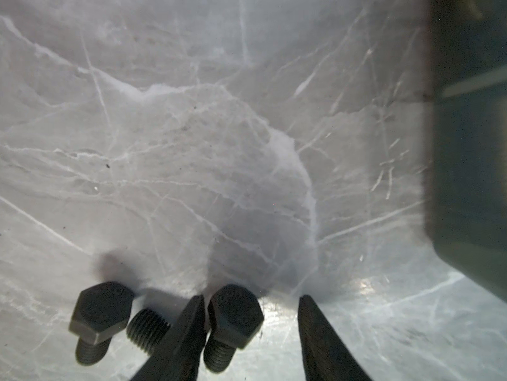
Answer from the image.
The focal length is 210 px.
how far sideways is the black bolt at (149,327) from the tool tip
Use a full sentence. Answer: Compared with the fingertips, the black bolt at (149,327) sits off to the side by 0.046 m left.
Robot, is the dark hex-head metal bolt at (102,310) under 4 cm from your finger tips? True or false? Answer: False.
